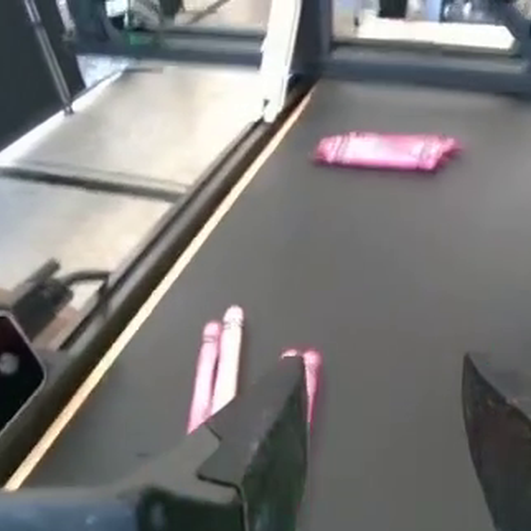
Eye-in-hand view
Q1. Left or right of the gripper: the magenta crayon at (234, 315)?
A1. Left.

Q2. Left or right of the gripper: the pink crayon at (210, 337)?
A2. Left.

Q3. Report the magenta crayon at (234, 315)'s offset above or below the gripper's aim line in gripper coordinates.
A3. Down 5 centimeters.

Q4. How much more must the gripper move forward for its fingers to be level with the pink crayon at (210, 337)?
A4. 14 centimeters.

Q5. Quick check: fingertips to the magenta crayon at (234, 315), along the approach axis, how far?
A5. 15 centimeters.

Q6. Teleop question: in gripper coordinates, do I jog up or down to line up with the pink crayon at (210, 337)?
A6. Down.

